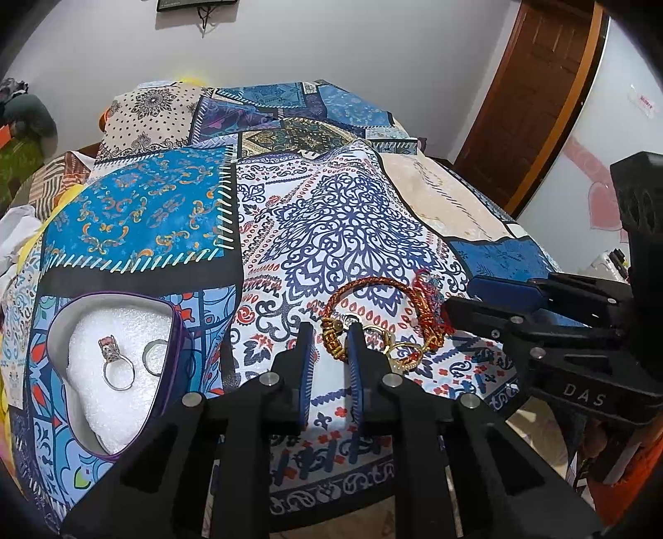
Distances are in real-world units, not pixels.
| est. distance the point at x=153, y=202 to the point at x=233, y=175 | 90 millimetres |
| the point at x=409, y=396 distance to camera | 68 millimetres |
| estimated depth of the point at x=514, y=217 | 1016 millimetres |
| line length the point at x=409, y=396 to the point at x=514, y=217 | 1326 millimetres |
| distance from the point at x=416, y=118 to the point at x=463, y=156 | 570 millimetres |
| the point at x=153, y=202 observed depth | 197 millimetres |
